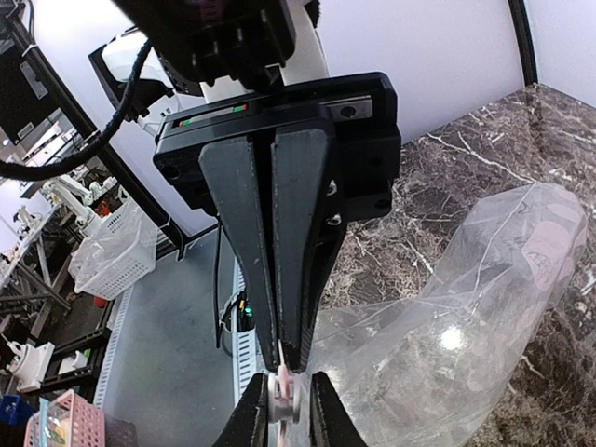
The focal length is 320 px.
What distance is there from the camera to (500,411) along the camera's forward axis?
236 millimetres

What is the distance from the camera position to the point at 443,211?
1.528 feet

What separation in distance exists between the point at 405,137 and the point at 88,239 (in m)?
0.794

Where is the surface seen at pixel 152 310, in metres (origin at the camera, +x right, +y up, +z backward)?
(-0.305, -0.192, -0.649)

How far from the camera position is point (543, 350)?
250 mm

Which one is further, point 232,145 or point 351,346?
point 351,346

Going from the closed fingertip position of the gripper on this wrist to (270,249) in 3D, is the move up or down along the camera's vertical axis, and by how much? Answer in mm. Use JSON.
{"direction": "up", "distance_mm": 44}

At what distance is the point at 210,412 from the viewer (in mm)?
398

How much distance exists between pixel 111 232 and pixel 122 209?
68 mm

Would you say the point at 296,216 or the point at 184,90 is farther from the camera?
the point at 184,90

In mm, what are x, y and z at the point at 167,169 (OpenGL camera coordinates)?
(-51, 23, -124)

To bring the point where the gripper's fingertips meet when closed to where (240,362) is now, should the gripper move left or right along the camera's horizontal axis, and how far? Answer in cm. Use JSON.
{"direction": "left", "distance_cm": 7.3}

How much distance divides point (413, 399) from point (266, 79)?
1.111 feet

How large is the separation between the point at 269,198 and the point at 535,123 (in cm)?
66.0

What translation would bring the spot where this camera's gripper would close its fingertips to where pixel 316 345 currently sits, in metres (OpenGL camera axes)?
(0.036, -0.111, -0.316)

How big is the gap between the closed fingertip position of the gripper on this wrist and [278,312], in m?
0.026

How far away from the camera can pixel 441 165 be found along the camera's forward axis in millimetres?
544

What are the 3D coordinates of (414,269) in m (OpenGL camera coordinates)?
(0.175, -0.063, -0.420)

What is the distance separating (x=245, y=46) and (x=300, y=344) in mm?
85

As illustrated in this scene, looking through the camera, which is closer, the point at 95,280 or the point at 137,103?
the point at 137,103

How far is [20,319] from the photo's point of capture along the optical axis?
7.550 feet

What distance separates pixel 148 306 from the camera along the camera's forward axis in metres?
0.667

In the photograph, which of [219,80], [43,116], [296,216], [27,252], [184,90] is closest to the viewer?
[296,216]

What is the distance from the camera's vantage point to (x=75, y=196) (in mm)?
1072

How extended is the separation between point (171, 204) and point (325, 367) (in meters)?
0.541

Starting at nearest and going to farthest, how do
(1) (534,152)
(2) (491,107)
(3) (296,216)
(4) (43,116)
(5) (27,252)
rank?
(3) (296,216) → (1) (534,152) → (2) (491,107) → (4) (43,116) → (5) (27,252)

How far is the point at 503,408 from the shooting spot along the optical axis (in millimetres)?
236
